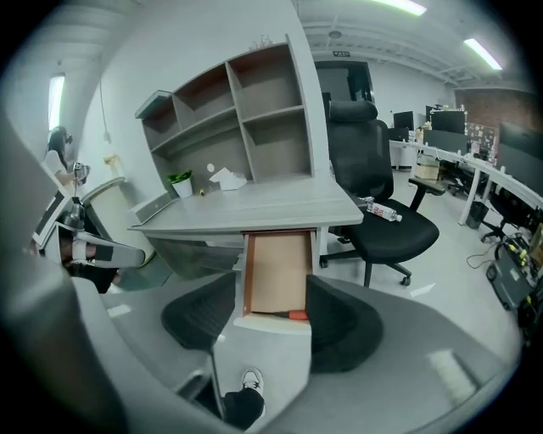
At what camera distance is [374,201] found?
763 millimetres

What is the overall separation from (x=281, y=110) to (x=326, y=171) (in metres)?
0.326

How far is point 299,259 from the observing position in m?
0.351

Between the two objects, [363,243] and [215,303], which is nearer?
[215,303]

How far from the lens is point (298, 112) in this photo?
422mm

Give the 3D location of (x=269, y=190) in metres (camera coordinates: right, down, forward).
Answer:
(0.000, -0.082, 0.461)

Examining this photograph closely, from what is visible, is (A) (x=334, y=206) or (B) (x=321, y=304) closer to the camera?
(B) (x=321, y=304)

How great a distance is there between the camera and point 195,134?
58.5 cm

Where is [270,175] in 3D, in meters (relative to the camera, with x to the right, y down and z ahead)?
(0.005, -0.194, 0.656)

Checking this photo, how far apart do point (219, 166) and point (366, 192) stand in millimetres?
954

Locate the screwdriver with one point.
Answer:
[290, 314]

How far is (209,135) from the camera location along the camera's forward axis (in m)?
0.589

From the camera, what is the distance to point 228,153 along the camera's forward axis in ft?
2.104

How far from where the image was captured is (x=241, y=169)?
26.39 inches

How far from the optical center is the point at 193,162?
0.693 m

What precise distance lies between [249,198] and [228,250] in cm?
51.7

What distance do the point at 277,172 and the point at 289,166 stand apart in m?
0.067
